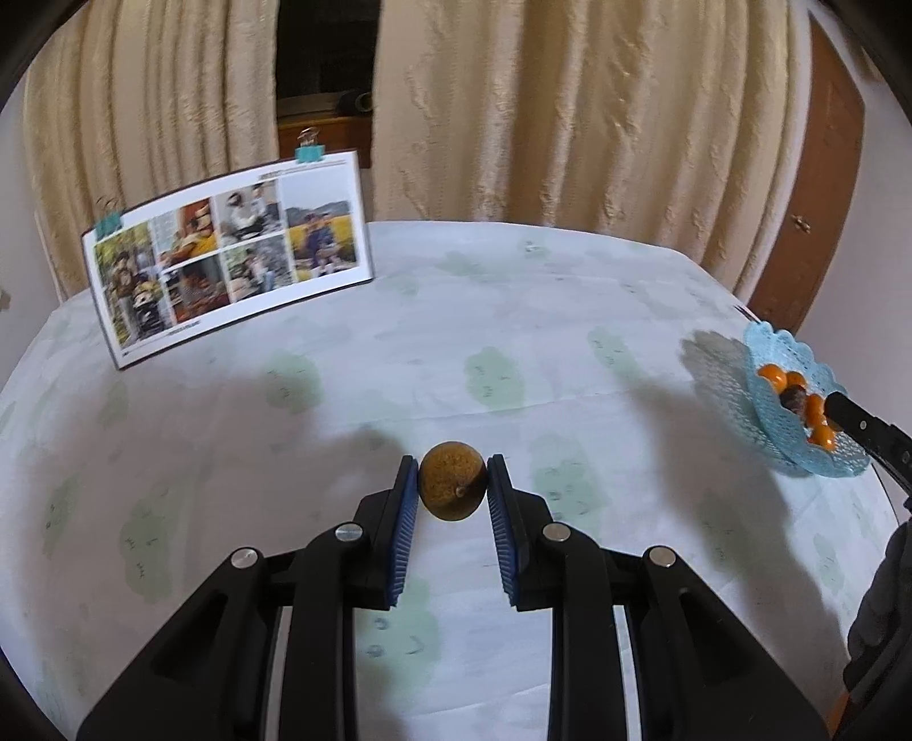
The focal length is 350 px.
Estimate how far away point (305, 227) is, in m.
0.296
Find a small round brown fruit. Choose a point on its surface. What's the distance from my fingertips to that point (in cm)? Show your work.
Where the fingertips would meet: at (452, 467), depth ≈ 13.1 cm
Small round brown fruit: at (452, 480), depth ≈ 11.2 cm
Forward = object depth - fingertip depth = 11.2 - 13.1 = -1.9 cm
Right of the fingertips ≈ 0.0 cm
Down from the fingertips ≈ 0.0 cm
Total distance = √(forward² + right² + down²) = √((-1.9)² + 0.0² + 0.0²) = 1.9 cm
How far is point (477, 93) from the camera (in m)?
0.446
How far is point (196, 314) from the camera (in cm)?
26.4
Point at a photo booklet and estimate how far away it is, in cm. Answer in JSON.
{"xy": [227, 256], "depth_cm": 26.3}
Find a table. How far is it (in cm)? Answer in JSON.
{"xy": [513, 318], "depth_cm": 32.4}
